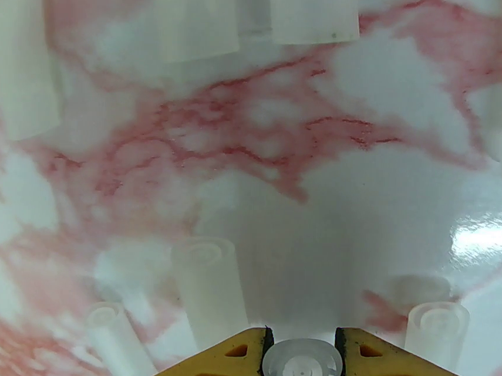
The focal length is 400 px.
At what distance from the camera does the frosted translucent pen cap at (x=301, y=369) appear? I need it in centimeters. 7cm.
